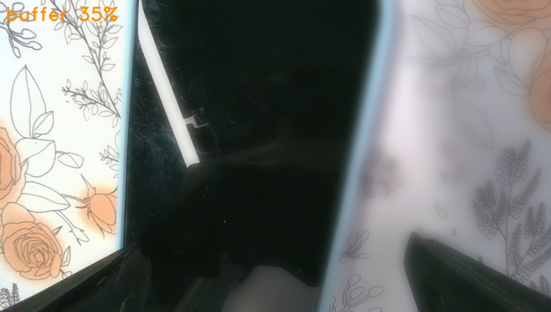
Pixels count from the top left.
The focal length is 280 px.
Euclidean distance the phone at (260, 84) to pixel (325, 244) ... 6.1 cm.
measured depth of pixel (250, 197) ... 9.9 cm.
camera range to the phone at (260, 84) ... 9.2 cm.
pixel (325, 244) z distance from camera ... 10.1 cm.
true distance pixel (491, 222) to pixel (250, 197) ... 8.4 cm.
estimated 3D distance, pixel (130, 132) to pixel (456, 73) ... 11.2 cm.
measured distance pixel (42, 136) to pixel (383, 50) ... 12.5 cm.
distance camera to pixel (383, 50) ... 8.8 cm.
